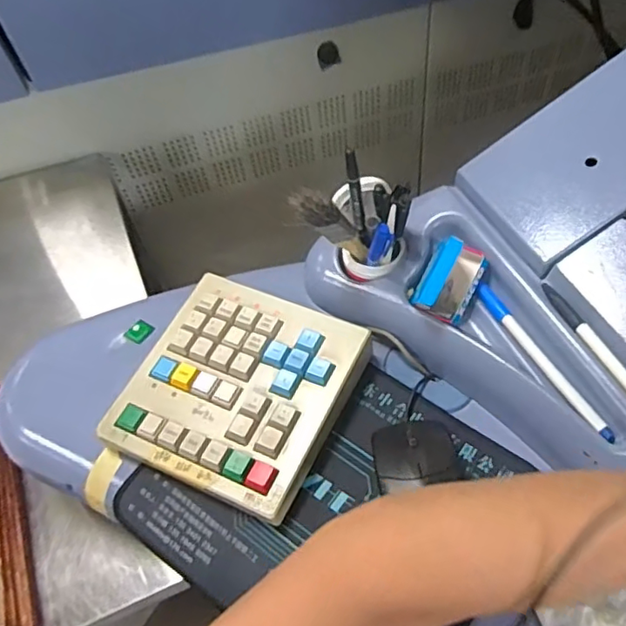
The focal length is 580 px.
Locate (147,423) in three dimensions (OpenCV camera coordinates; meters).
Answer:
(-0.120, 0.083, 0.446)

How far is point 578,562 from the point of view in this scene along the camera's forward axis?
234mm

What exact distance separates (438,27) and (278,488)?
75.5 centimetres

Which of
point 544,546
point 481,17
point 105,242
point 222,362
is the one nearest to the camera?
point 544,546

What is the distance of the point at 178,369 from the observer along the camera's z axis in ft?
1.517

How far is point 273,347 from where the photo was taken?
0.456 metres

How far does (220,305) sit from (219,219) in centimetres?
56.3

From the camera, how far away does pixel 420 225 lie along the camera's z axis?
19.19 inches

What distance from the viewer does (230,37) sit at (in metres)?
0.781

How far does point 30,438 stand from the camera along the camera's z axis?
0.511 m

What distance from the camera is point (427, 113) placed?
98.8 cm

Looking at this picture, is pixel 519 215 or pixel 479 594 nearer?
pixel 479 594

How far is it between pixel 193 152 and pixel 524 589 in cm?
80.8

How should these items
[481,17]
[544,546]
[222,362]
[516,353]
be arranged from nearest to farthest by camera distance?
1. [544,546]
2. [516,353]
3. [222,362]
4. [481,17]

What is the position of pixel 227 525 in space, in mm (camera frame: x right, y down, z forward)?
(-58, 150, 415)

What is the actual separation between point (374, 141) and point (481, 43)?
22.8cm

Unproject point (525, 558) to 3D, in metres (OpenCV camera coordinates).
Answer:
(0.095, 0.110, 0.247)

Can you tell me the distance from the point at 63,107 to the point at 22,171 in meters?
0.138

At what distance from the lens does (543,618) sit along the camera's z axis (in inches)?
13.70

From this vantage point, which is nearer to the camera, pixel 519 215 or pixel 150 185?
pixel 519 215

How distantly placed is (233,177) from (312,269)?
49.3 cm

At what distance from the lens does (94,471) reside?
465mm

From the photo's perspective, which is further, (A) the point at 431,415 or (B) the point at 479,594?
(A) the point at 431,415
